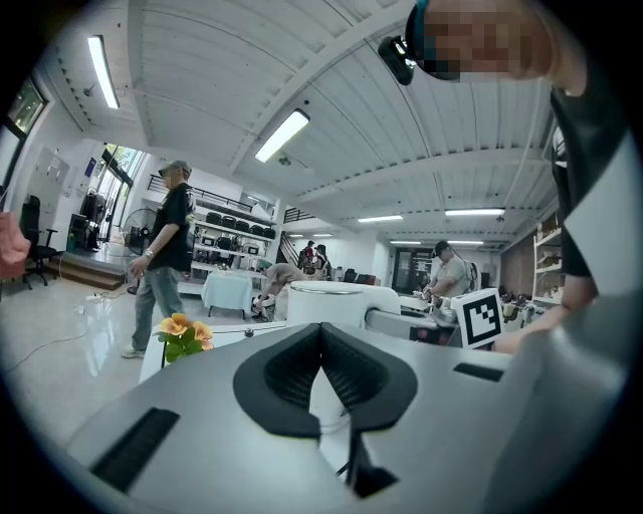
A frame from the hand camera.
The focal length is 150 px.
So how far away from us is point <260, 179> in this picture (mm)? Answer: approximately 3325 millimetres
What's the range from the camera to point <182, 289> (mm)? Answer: approximately 2184 millimetres
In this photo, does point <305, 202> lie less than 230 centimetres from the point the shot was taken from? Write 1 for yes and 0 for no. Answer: 0
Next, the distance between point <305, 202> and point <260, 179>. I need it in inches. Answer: approximately 55.6 inches
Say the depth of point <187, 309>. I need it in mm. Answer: approximately 1813 millimetres
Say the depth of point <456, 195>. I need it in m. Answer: approximately 2.325 metres
